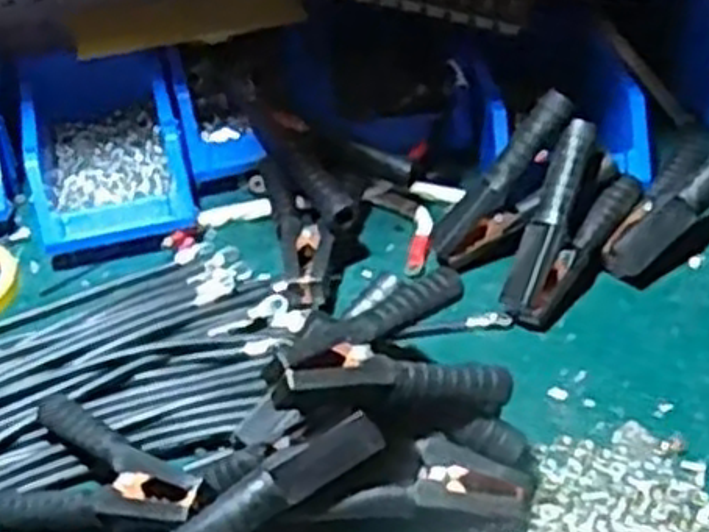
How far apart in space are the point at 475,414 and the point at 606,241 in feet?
0.702

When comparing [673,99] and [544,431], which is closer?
[544,431]

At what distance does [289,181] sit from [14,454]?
0.913ft

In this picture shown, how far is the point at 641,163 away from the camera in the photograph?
0.761m

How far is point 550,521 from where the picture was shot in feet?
1.953

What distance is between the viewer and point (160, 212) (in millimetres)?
760

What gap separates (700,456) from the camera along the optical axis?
62.9 cm

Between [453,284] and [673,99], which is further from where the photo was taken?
[673,99]

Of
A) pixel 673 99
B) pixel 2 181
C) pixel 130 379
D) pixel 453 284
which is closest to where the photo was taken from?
pixel 453 284

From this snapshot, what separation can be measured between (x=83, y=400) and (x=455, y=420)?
9.63 inches

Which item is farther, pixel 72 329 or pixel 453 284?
pixel 72 329

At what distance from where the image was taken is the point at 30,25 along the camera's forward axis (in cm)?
85.8

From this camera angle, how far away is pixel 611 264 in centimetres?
73.4

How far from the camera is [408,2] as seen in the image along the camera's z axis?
810mm

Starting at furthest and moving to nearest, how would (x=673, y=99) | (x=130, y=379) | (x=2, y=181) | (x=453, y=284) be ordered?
(x=673, y=99), (x=2, y=181), (x=130, y=379), (x=453, y=284)

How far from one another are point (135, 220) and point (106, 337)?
0.335 ft

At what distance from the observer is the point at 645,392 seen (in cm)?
67.0

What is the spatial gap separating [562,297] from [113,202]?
1.107 ft

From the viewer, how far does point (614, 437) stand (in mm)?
643

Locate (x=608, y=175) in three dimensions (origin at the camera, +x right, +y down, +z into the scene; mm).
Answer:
(178, -64, 736)

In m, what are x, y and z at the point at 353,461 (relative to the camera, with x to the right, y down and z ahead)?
(-0.001, 0.104, 0.554)

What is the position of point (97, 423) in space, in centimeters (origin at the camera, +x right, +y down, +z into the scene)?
(-15.3, 9.4, 61.2)

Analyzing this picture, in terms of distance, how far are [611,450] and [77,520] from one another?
1.045 feet
